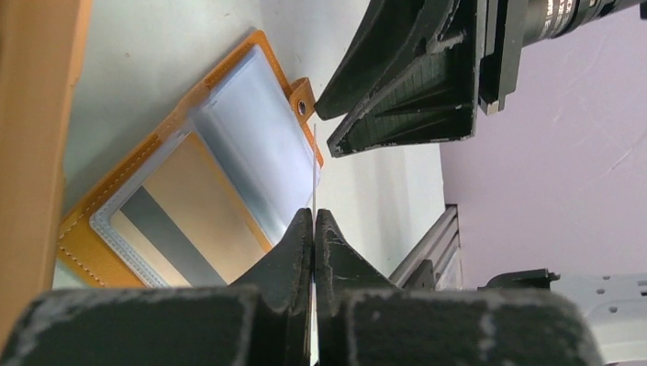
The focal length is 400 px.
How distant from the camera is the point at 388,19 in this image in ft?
0.721

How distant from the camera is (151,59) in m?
0.169

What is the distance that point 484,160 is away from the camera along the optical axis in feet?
2.133

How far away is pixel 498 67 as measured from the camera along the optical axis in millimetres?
194

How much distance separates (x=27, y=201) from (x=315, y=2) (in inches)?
9.89

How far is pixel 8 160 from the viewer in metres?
0.107

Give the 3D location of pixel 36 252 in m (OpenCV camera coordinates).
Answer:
(-0.069, 0.017, 0.094)

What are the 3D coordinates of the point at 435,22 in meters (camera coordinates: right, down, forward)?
(0.049, -0.071, 0.171)

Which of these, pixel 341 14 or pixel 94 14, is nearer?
pixel 94 14

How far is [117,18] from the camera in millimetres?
155

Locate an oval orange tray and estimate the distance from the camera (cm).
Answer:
[19,134], 10.6 cm

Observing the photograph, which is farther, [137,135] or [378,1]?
[378,1]

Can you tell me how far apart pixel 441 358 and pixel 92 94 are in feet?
0.515

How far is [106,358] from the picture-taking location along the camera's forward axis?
3.1 cm

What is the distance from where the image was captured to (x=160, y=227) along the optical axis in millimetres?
157

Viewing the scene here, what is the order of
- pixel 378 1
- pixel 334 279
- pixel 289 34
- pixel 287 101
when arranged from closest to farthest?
pixel 334 279 → pixel 378 1 → pixel 287 101 → pixel 289 34

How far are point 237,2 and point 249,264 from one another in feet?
0.475

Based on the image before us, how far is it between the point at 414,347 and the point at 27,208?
10.7cm
